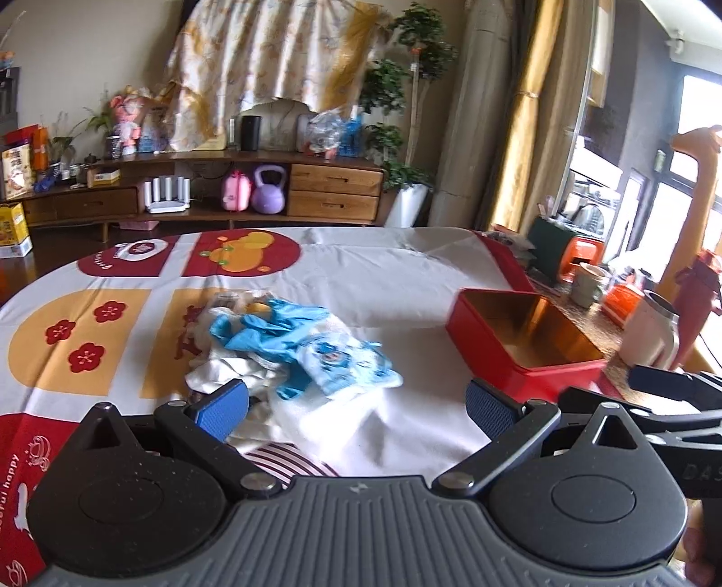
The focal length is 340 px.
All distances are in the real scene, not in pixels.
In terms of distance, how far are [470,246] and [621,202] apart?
90.02 inches

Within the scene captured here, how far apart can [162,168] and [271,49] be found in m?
0.876

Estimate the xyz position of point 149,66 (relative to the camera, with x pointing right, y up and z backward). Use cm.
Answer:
(-117.8, 132.1, -128.9)

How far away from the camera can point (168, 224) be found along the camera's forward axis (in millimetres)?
1741

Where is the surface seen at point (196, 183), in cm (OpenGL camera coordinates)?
(-94.9, 69.0, -175.8)

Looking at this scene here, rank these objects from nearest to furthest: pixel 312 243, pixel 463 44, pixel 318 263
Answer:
pixel 318 263
pixel 312 243
pixel 463 44

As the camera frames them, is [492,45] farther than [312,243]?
Yes

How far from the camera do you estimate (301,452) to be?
26.6cm

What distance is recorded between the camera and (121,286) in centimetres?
43.4

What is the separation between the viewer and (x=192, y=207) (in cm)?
166.7

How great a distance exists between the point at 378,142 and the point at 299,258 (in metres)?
1.467

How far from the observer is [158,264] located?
508 mm

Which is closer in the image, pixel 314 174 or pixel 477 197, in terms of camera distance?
pixel 314 174

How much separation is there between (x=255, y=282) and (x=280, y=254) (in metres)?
0.114

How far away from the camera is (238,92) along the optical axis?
1.470 metres

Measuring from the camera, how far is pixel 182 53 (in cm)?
121.3

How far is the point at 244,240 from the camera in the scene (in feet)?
2.087

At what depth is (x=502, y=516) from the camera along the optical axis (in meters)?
0.043

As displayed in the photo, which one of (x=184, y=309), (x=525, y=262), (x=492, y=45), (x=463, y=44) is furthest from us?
(x=463, y=44)

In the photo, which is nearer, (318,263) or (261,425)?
(261,425)

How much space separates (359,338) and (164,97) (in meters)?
1.842

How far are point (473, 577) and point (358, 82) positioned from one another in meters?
1.983

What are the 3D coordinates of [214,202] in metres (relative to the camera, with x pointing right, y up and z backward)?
(-0.816, 0.559, -1.750)
